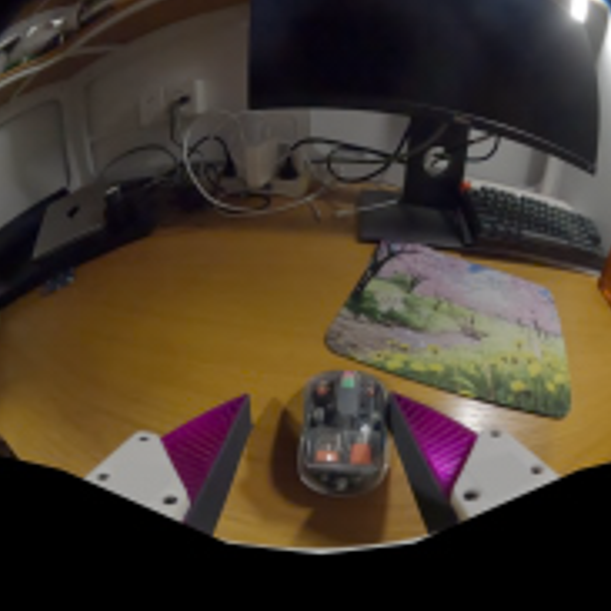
The photo places the surface at (x=222, y=315) at a depth of 296 mm.
The photo places the surface at (x=181, y=141) at a depth of 574 mm.
The photo places the surface at (x=525, y=395) at a depth of 201 mm.
The photo places the surface at (x=105, y=308) at a depth of 302 mm.
The photo places the surface at (x=151, y=288) at a depth of 329 mm.
